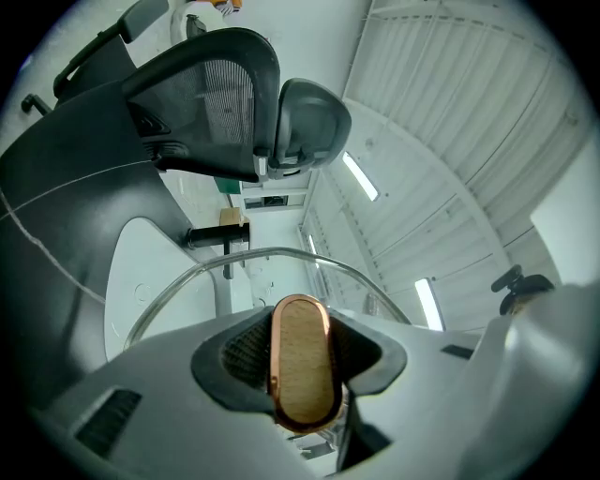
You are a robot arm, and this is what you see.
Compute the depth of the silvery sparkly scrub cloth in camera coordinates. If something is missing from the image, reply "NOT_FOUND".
NOT_FOUND
What's the distance to the spot at (289, 187) from the camera position?
4.50 metres.
is the spot at (291, 193) closer than 6.4 metres to the camera
(Y/N)
Y.
